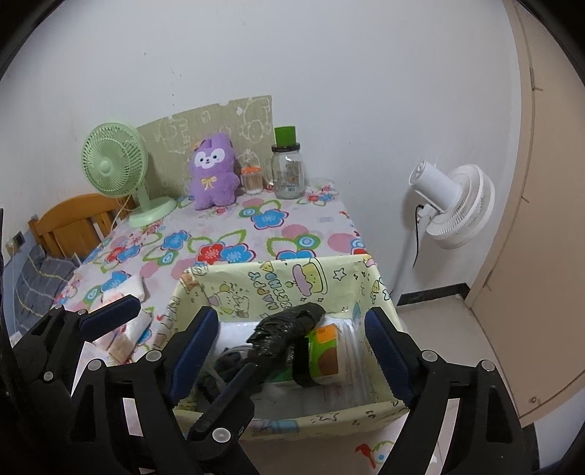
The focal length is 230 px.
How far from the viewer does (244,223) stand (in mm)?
493

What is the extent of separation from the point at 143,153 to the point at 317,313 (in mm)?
536

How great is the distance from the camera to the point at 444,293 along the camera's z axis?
109.2 centimetres

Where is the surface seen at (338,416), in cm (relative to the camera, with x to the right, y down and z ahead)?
(2.7, 9.5, 10.2)

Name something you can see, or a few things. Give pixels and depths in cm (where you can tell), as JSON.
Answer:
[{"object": "yellow cartoon-print box", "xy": [278, 281], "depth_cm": 22.7}, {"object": "purple plush", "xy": [212, 172], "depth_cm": 54.5}, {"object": "wooden chair", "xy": [70, 223]}]

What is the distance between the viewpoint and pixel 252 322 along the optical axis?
25.9 centimetres

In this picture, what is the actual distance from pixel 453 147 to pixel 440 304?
88.7 centimetres

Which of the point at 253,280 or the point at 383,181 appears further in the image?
the point at 383,181

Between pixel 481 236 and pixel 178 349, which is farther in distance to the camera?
pixel 481 236

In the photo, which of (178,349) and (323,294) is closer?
(178,349)

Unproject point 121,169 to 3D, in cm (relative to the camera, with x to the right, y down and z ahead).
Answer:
(-42.1, -20.1, 41.6)

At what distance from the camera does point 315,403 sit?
0.595ft

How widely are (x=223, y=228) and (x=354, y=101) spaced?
517 mm

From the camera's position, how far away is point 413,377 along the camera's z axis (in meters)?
0.064

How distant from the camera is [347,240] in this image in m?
0.411

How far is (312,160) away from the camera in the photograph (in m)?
0.650

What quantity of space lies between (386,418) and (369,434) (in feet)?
0.271

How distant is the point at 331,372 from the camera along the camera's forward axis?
0.170 metres
